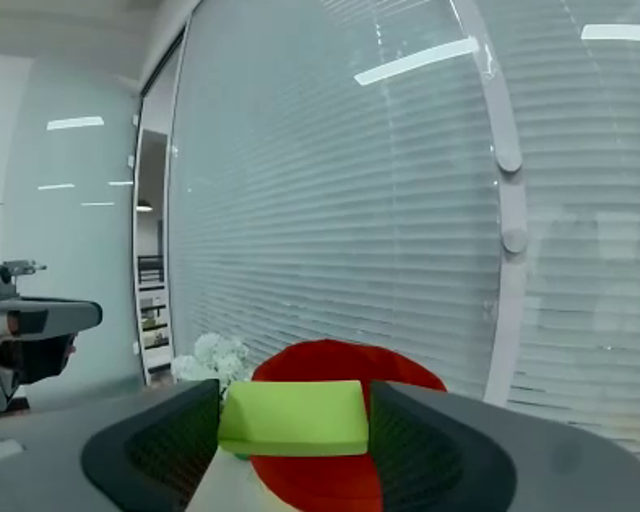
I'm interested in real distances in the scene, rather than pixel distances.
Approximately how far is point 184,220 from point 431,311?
84.3cm

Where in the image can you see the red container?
(338,488)

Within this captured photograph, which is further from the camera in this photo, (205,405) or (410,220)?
(410,220)

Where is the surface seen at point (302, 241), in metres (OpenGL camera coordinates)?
(-0.034, 0.029, -0.480)

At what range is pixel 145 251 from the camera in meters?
1.908

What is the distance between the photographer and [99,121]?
120.2 centimetres

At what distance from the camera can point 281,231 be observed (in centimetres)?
51.4

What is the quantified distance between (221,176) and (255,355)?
1.665 ft

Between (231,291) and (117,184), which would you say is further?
(117,184)

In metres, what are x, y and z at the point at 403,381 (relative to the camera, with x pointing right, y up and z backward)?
(0.090, -0.131, -0.235)

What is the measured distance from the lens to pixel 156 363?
1.720 metres

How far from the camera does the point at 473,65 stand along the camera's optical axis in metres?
0.272

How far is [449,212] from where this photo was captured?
12.48 inches

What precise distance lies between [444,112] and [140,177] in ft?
6.940

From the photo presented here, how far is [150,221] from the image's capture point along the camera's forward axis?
6.338 ft

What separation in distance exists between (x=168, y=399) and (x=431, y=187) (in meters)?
0.368

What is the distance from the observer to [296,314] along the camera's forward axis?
49.3 centimetres

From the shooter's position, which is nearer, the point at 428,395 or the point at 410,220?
the point at 428,395

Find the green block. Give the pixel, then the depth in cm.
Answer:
(293, 418), 8.6 cm
